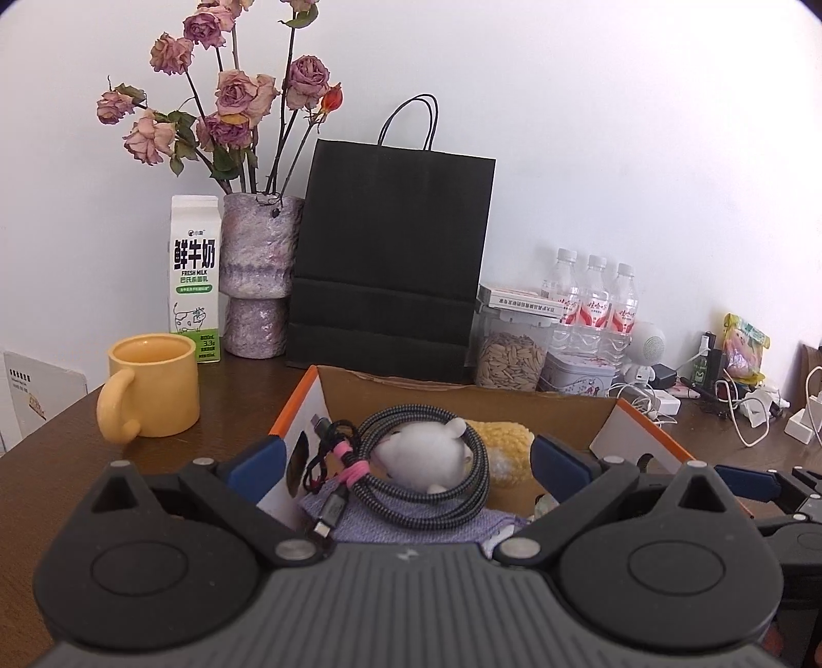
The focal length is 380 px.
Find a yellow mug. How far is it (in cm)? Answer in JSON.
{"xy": [152, 386], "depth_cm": 28.6}
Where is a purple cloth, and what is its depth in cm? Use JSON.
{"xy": [403, 535], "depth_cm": 19.0}
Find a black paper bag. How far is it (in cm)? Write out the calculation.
Pixel: (390, 256)
Edge pixels: (302, 222), (482, 248)
Span in the image = √((482 − 302)² + (248 − 222)²) = 182 px
Actual span ≈ 24.8 cm
Depth = focal length × actual span / span in the image = 380 × 24.8 / 182 = 51.8 cm
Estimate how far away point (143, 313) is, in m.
0.621
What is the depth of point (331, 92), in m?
0.350
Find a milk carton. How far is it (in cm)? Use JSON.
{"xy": [195, 277], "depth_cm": 45.1}
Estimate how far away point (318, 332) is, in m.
0.529
